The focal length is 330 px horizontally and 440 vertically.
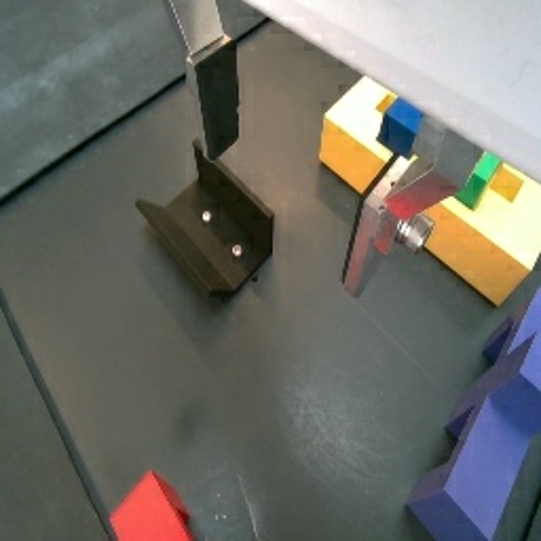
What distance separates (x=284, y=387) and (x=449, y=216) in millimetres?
201

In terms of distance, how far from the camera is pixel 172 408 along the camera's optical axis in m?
0.290

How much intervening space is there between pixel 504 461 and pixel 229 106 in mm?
232

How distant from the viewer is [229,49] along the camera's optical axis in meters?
0.141

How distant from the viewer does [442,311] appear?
32.8 centimetres

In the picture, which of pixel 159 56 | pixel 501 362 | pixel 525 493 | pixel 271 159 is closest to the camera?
pixel 501 362

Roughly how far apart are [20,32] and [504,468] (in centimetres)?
75.7

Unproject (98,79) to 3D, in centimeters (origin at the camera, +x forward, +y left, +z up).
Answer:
(48.5, 24.7, 21.3)

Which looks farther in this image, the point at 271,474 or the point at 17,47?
the point at 17,47

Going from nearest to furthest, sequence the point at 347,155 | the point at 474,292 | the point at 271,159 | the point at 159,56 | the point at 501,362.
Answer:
the point at 501,362, the point at 474,292, the point at 347,155, the point at 271,159, the point at 159,56

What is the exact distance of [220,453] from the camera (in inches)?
10.81

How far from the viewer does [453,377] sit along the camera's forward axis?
0.300m

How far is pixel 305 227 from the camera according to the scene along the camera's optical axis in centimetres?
37.4

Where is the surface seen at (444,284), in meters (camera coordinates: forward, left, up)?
(0.341, -0.188, -0.011)

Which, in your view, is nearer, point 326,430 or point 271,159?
point 326,430

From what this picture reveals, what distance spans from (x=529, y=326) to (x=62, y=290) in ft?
1.382

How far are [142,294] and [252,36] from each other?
0.383m

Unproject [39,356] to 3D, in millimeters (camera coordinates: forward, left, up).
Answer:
(311, 214, -61)

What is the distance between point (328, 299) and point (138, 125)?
31.3 centimetres

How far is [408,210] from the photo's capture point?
4.02 inches

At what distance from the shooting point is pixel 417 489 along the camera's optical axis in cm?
25.0

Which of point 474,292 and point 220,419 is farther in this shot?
point 474,292

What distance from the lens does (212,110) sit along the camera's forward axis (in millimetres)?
152
